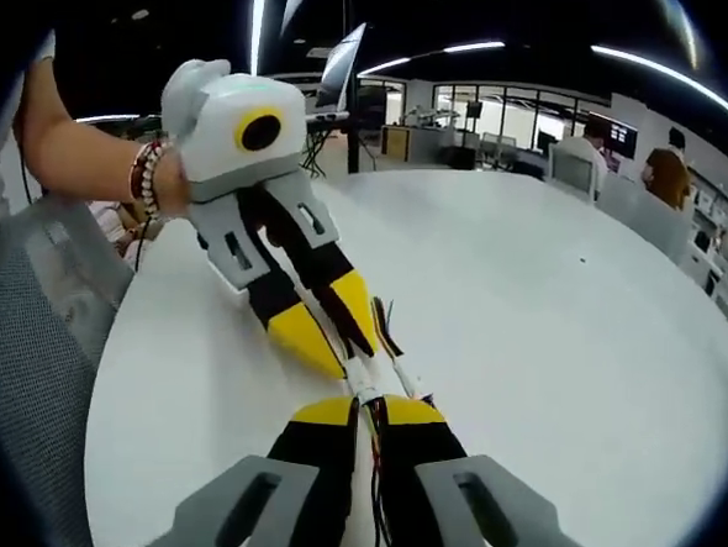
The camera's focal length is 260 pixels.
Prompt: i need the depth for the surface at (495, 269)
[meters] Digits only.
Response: 0.261

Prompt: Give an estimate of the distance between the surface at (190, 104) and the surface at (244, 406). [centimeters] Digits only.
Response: 17.4

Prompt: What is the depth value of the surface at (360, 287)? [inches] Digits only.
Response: 6.0

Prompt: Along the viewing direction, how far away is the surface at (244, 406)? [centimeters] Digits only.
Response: 13.1

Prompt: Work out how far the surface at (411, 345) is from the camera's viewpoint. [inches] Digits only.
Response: 7.0

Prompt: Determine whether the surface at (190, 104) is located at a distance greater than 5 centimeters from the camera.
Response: yes

